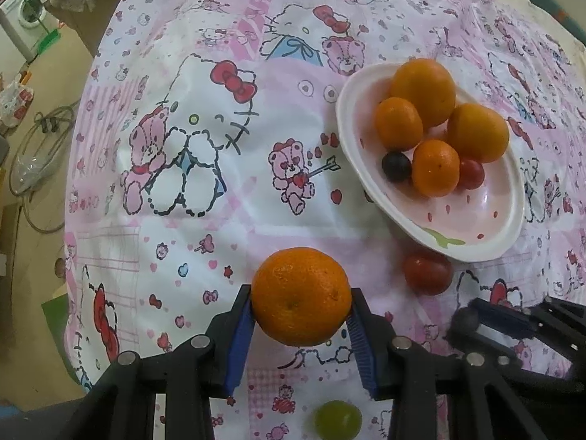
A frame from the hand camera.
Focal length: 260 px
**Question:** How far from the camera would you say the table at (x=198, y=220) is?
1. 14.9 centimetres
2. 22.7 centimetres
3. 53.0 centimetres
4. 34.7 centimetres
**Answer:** 1

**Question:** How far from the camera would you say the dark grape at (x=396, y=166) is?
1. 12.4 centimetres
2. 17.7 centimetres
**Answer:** 2

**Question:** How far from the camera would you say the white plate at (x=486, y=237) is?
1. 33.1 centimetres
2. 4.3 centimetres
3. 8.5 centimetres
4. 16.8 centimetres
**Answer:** 4

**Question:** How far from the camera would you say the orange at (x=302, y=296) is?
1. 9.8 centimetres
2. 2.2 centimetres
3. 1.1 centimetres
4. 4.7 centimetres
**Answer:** 1

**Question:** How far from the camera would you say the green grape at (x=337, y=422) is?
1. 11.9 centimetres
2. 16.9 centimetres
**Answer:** 1

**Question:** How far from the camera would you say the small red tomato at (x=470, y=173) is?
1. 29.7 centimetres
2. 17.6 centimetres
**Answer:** 2

